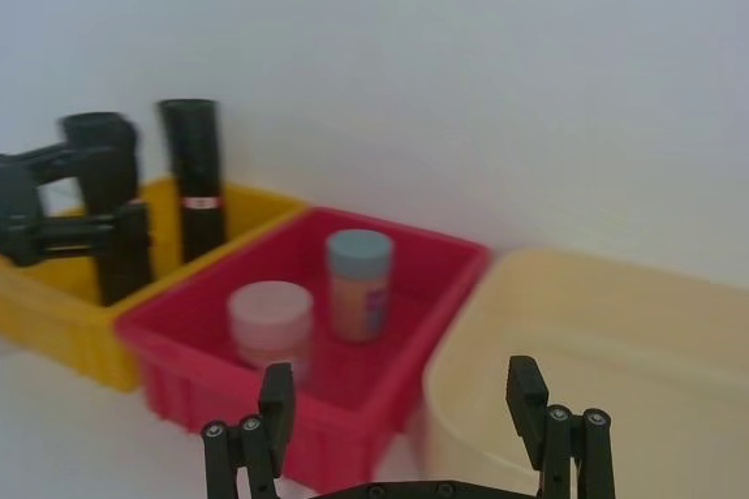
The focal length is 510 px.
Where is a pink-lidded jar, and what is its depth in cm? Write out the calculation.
Location: (270, 312)
Edges: (232, 328), (310, 332)
Size in the image = sqrt((310 - 232)^2 + (332 - 328)^2) = 78 px
Real size ≈ 4.6 cm
Distance from the camera = focal length * real size / size in the image = 510 * 4.6 / 78 = 30.1 cm
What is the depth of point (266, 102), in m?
0.494
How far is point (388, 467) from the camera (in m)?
0.311
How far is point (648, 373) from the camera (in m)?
0.398
